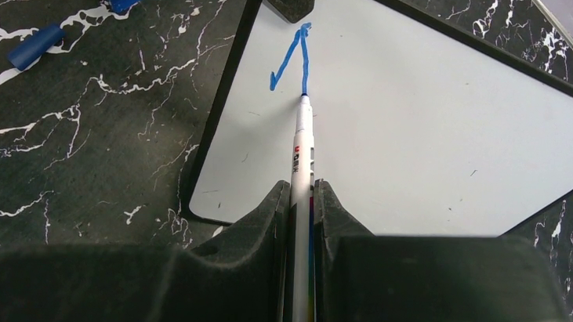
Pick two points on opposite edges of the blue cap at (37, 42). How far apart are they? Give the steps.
True size ≈ 4.1 cm
Edges: (13, 64), (58, 26)
Apparent size = √((58 - 13)² + (64 - 26)²) = 59 px
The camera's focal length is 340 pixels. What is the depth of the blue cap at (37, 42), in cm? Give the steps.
Distance from the camera = focal length · true size / apparent size = 340 · 4.1 / 59 = 23.6 cm
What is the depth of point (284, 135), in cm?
21.2
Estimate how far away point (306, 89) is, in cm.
18.7
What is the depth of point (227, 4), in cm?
32.1
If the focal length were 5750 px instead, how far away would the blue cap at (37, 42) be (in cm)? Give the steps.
Distance from the camera = focal length · true size / apparent size = 5750 · 4.1 / 59 = 399.6 cm
